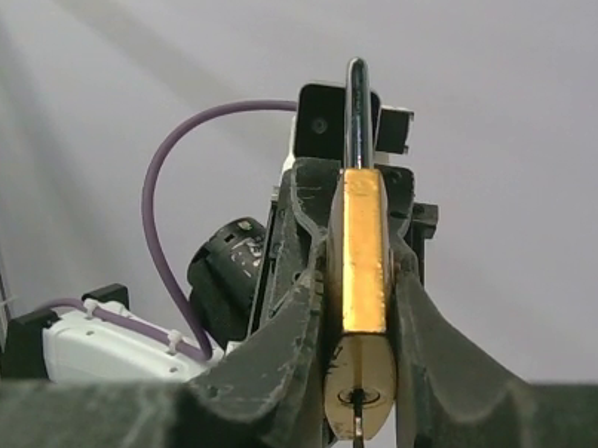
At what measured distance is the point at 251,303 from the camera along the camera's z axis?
0.323 meters

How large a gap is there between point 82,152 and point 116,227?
108mm

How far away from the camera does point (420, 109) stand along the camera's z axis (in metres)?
0.734

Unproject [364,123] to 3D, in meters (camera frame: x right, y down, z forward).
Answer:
(0.018, -0.028, 0.159)

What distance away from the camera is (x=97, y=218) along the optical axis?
2.665 feet

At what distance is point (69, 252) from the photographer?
829mm

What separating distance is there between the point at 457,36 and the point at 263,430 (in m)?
0.739

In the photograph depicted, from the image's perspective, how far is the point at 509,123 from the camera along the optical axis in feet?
2.387

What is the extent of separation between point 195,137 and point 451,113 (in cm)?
33.6

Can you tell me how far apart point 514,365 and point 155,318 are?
517 mm

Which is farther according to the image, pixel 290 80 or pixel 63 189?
pixel 63 189

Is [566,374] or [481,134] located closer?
[481,134]

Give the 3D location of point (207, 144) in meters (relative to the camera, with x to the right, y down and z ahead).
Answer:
(-0.118, -0.104, 0.774)

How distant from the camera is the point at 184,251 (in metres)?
0.813

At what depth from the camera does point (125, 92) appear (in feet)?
2.515

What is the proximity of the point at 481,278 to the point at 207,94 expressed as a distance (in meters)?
0.443

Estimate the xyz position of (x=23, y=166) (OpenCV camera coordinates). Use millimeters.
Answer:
(-361, -76, 804)

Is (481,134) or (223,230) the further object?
(481,134)

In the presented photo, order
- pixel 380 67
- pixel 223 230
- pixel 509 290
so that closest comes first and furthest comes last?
pixel 223 230
pixel 380 67
pixel 509 290

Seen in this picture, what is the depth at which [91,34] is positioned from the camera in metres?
0.754

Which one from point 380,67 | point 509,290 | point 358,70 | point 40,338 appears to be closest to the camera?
point 358,70

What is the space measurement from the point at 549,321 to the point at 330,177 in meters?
0.651

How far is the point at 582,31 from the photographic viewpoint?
0.691m
